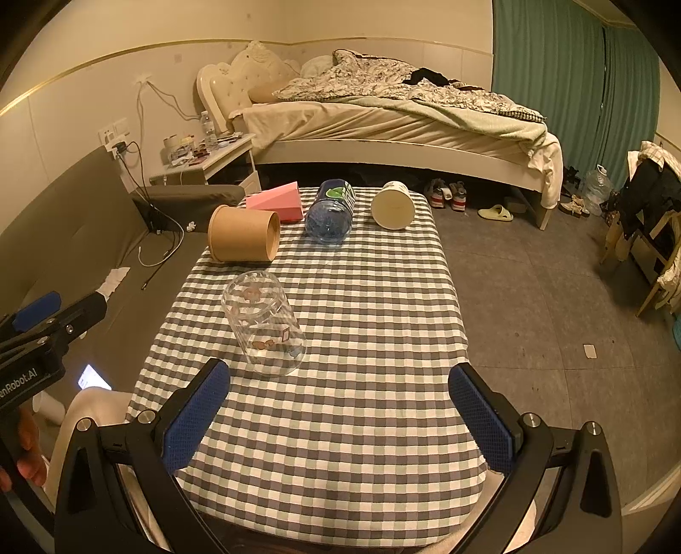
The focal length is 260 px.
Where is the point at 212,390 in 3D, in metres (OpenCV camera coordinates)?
(-0.051, 0.041, 0.089)

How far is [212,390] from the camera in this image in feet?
0.293

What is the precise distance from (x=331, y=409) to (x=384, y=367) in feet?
0.229

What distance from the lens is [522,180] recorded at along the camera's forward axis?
3.693 feet

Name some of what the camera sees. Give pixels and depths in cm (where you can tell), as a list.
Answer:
- white cup (394, 206): 40.0 cm
- blue transparent cup (331, 212)
- brown paper cup (244, 233): 33.4 cm
- checkered table (383, 307): 31.7 cm
- clear glass cup (264, 326)
- pink box (279, 203): 42.2 cm

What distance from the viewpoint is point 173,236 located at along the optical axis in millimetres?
823

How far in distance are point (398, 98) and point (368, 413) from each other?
1433mm

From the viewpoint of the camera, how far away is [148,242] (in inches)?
32.09

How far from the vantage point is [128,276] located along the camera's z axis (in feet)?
2.270

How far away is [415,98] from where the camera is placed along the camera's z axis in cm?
106.5

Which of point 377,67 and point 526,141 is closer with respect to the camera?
point 526,141

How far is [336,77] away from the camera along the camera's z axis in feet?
4.149

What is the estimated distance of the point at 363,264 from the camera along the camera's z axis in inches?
14.62

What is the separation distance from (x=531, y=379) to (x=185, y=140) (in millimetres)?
1889

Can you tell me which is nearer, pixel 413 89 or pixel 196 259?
pixel 196 259

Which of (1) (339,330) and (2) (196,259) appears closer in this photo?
(1) (339,330)

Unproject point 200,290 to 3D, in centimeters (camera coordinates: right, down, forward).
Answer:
(-20.7, 0.6, 34.8)

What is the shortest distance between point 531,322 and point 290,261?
39.04 inches
